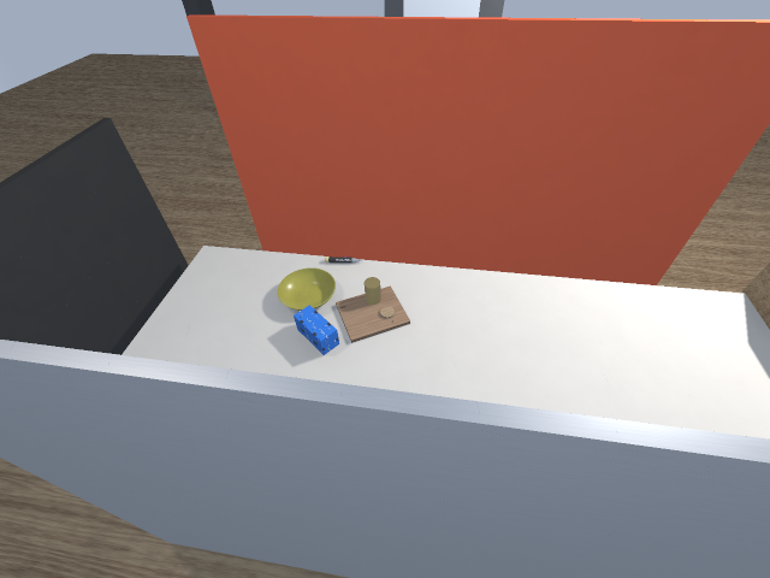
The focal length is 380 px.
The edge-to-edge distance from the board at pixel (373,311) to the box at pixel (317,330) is 2.8 cm.
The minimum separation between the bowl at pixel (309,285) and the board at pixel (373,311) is 1.8 cm.
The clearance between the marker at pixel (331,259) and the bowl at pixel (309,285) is 6.5 cm.
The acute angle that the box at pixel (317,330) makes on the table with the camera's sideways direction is 46°.
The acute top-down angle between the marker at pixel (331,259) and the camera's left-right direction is 4°.
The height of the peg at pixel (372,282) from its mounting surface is 6.3 cm.
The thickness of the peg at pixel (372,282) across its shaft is 4.2 cm.
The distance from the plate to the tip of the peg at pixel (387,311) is 0.7 cm.
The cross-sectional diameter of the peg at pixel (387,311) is 3.7 cm.
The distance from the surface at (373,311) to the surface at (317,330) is 17.0 cm.
